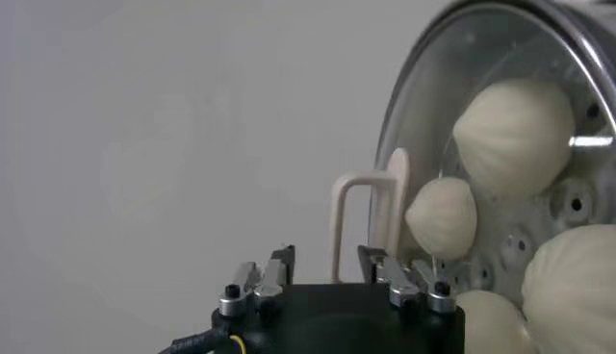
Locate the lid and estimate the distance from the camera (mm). (x=433, y=115), 293 millimeters
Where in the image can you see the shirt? Shirt not visible
